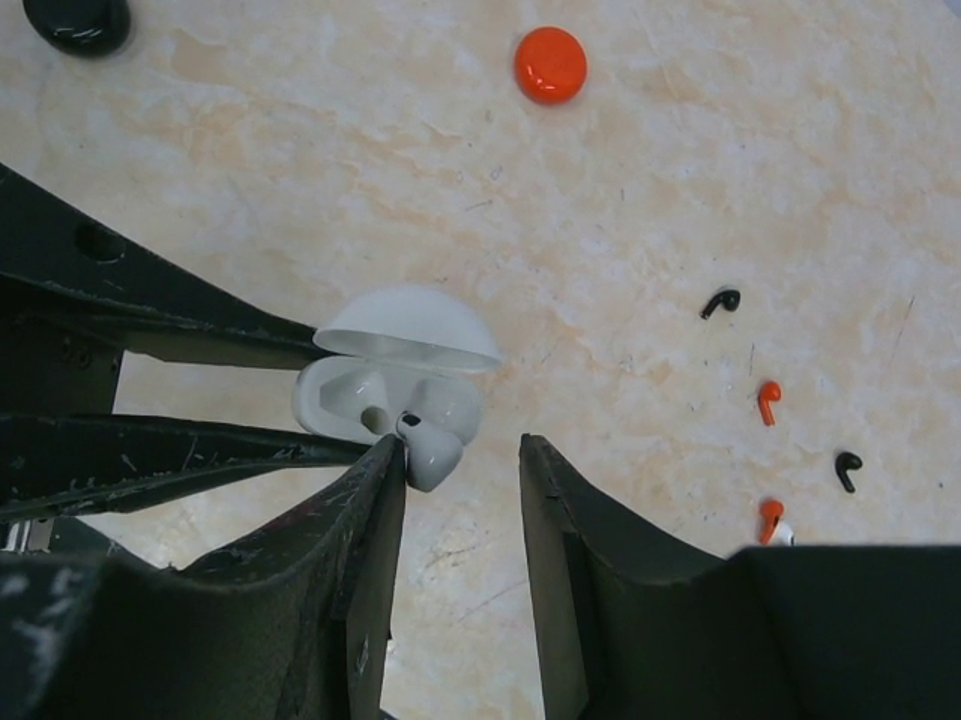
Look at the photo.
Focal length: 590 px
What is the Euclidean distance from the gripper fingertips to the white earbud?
That's about 0.01 meters.
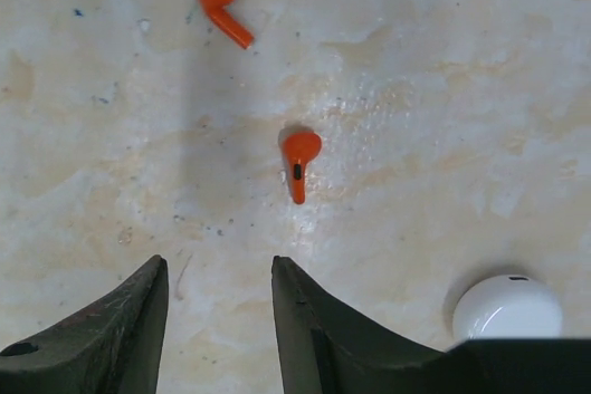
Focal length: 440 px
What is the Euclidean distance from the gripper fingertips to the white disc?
That's about 0.14 meters.
